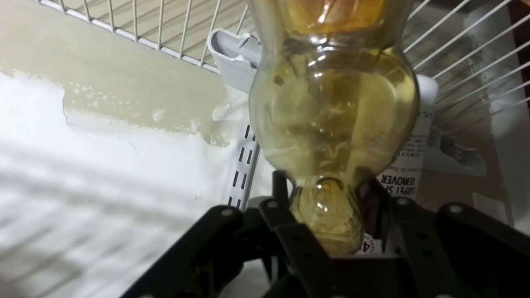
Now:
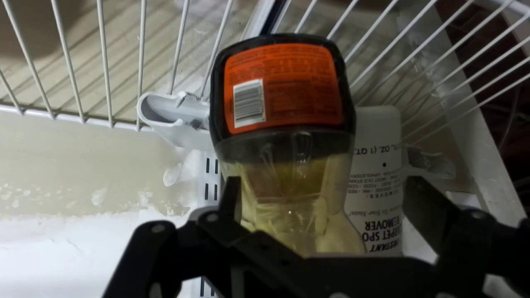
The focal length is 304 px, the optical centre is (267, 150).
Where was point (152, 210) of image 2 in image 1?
[199, 136]
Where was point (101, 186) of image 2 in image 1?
[161, 106]
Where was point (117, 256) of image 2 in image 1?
[164, 165]
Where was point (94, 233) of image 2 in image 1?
[150, 142]
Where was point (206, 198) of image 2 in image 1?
[245, 137]
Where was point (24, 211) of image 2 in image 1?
[100, 111]
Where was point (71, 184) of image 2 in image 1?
[139, 99]
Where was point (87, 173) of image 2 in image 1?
[152, 93]
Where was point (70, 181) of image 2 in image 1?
[138, 96]
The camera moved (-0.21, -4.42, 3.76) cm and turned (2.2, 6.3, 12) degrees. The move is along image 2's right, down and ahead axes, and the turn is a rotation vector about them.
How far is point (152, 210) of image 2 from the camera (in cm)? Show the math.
In image 1: (199, 136)
Lens distortion: small
With the camera's turn undone = (199, 136) rotated by (-2.2, -6.3, -12) degrees = (163, 166)
Disparity in y = 166 - 210 = -44 px
Pixels from centre = 166 - 150 = 16 px
Depth = (focal length * move down - pixels from centre * move ahead) / disparity = (304 * (-4.42) - 16 * 3.76) / (-44) = (-1343.68 - 60.16) / (-44) = -1403.84 / (-44) = 31.9 cm
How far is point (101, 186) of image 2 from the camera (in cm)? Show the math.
In image 1: (161, 106)
Lens distortion: small
With the camera's turn undone = (161, 106) rotated by (-2.2, -6.3, -12) degrees = (116, 144)
Disparity in y = 144 - 186 = -42 px
Pixels from centre = 144 - 150 = -6 px
Depth = (focal length * move down - pixels from centre * move ahead) / disparity = (304 * (-4.42) - (-6) * 3.76) / (-42) = (-1343.68 - (-22.56)) / (-42) = -1321.12 / (-42) = 31.5 cm
